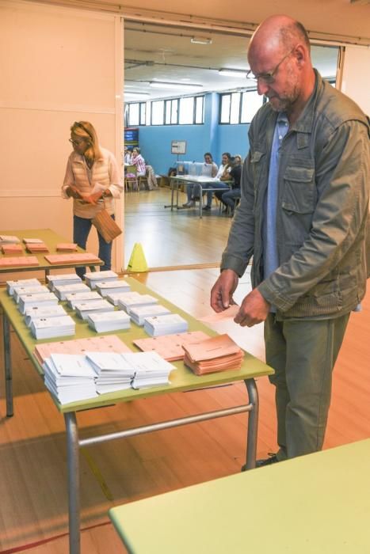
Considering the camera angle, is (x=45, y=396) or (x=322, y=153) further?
(x=45, y=396)

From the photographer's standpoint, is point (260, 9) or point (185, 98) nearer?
point (260, 9)

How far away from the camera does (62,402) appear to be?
153 cm

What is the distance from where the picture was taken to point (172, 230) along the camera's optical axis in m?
9.15

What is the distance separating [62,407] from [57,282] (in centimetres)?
128

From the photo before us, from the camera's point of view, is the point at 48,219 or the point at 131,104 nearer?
the point at 48,219

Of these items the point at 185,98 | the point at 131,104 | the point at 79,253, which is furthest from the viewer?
the point at 131,104

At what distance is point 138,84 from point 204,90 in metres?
1.89

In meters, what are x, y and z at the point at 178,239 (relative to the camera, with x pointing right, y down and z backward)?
(-0.10, -0.57, -8.28)

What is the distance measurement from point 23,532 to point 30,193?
4.06 metres

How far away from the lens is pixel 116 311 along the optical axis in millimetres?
2273

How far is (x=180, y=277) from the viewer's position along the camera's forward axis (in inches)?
236

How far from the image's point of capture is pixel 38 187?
555cm

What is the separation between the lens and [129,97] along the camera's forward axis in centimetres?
1925

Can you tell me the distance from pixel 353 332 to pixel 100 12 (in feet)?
12.7

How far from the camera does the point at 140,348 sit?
1.94 metres

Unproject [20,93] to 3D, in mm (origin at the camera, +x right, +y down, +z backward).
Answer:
(-1572, -1758, -5277)

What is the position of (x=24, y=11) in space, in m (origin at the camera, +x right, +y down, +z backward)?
(-1.48, -2.45, -5.08)

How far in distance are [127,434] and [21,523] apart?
0.74m

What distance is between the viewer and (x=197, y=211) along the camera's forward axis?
11.7m

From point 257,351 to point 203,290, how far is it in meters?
1.67

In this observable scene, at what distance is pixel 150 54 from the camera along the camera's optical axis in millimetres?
10023

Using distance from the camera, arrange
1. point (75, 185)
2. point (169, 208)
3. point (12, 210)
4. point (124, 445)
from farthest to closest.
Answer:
point (169, 208)
point (12, 210)
point (75, 185)
point (124, 445)
